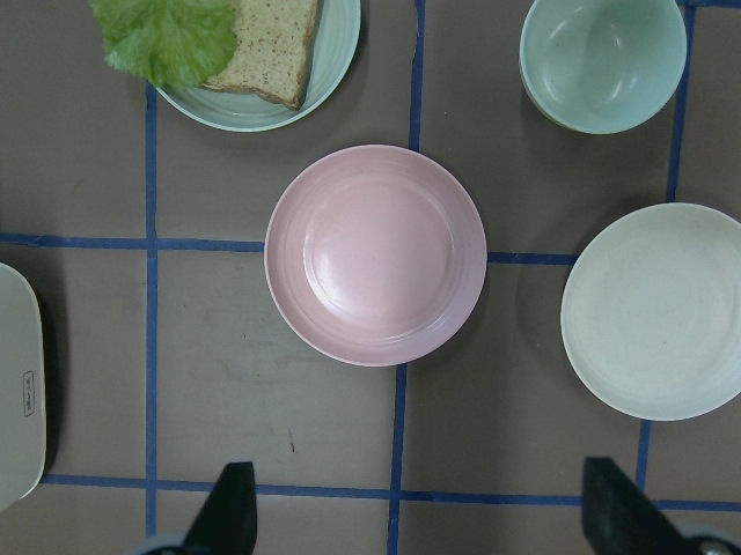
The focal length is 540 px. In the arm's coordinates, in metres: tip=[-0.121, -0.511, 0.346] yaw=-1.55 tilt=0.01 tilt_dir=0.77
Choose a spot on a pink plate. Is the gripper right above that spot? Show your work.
Pink plate: pixel (375, 254)
Spot straight below the gripper: (389, 303)
Offset right in the picture: about -0.012 m
Offset up in the picture: about 0.046 m
Picture right, in the arm's axes = (cos(yaw), sin(yaw)) = (cos(-1.55), sin(-1.55)) = (0.021, -1.000)
Picture up, in the arm's axes = (-sin(yaw), cos(yaw)) = (1.000, 0.021)
Move = offset right * picture right + offset up * picture up = -0.012 * (0.021, -1.000) + 0.046 * (1.000, 0.021) = (0.046, 0.013) m
New position = tip + move = (-0.121, -0.511) + (0.046, 0.013) = (-0.075, -0.498) m
Length of the move = sqrt(0.046^2 + 0.013^2) = 0.048 m
Lined up (within 0.02 m)? 0.048 >= 0.02, so no
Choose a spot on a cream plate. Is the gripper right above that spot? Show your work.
Cream plate: pixel (654, 309)
Spot straight below the gripper: (389, 303)
Offset right in the picture: about 0.250 m
Offset up in the picture: about -0.007 m
Picture right, in the arm's axes = (cos(yaw), sin(yaw)) = (cos(-1.55), sin(-1.55)) = (0.021, -1.000)
Picture up, in the arm's axes = (-sin(yaw), cos(yaw)) = (1.000, 0.021)
Move = offset right * picture right + offset up * picture up = 0.250 * (0.021, -1.000) + (-0.007) * (1.000, 0.021) = (-0.002, -0.250) m
New position = tip + move = (-0.121, -0.511) + (-0.002, -0.250) = (-0.123, -0.761) m
Length of the move = sqrt((-0.002)^2 + (-0.250)^2) = 0.250 m
Lined up (within 0.02 m)? 0.250 >= 0.02, so no
